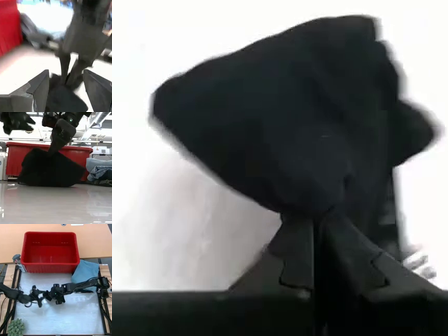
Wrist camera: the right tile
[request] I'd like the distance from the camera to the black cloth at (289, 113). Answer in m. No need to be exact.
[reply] 0.10 m.
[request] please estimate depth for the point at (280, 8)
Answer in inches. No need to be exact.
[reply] 9 in.
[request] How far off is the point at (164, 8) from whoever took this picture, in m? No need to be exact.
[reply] 0.22 m.
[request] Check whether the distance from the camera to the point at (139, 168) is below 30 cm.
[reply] Yep.
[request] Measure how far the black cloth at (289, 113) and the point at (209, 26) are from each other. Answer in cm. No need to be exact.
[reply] 15 cm.
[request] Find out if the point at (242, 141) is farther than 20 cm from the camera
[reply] Nope.
